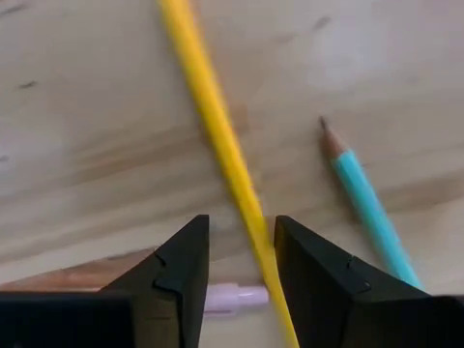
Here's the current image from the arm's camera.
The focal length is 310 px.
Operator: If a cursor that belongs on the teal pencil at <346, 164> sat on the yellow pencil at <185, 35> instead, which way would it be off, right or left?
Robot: left
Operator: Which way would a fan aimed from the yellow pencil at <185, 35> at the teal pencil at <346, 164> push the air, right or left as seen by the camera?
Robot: right
